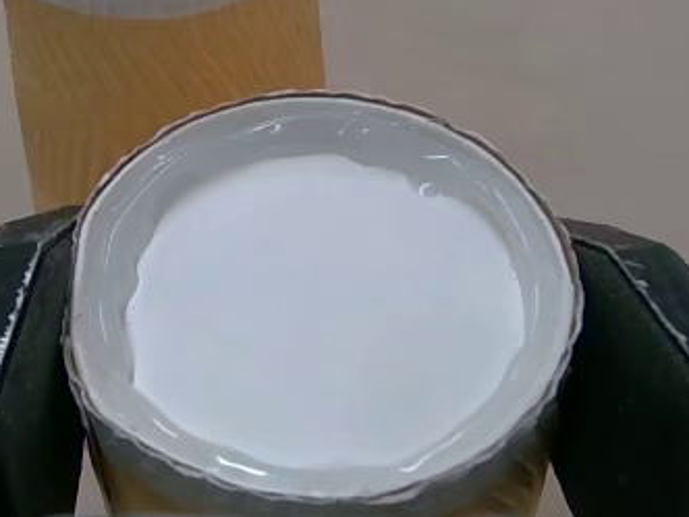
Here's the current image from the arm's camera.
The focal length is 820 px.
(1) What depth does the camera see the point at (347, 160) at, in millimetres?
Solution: 89mm
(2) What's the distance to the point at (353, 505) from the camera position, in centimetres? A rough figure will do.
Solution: 7cm
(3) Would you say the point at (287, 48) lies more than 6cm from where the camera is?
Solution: yes
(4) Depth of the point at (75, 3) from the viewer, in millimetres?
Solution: 113mm
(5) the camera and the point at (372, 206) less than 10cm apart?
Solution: yes
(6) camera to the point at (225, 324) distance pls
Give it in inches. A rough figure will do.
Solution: 3in
